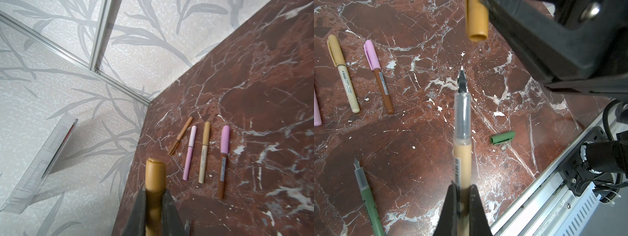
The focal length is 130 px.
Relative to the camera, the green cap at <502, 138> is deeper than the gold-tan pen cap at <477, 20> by 19.8cm.
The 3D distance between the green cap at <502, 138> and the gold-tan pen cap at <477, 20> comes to 22.8cm.
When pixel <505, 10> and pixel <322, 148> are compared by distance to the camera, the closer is pixel <505, 10>.
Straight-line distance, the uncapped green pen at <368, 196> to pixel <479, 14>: 24.7cm.
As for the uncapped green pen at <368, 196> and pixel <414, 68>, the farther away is pixel <414, 68>.
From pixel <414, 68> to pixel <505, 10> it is 23.8cm.
